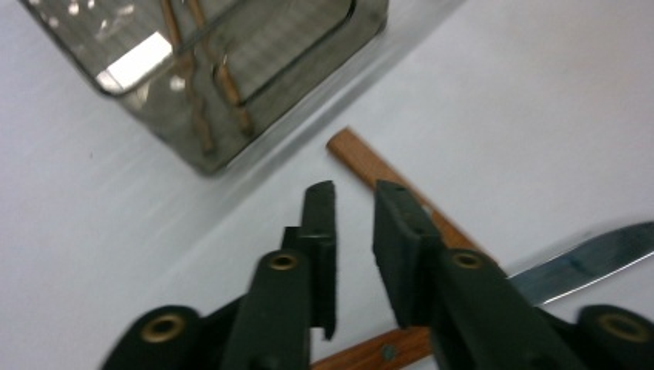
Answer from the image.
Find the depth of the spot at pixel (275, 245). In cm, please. 16.6 centimetres.
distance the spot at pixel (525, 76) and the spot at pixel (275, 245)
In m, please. roughly 0.167 metres
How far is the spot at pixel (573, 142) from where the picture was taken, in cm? The depth is 17.0 centimetres.
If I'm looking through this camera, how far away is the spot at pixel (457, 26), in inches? The spot at pixel (457, 26) sits about 8.2 inches away.
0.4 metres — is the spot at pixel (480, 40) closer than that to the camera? Yes.
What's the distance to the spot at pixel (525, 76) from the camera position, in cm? 18.8 centimetres, roughly.
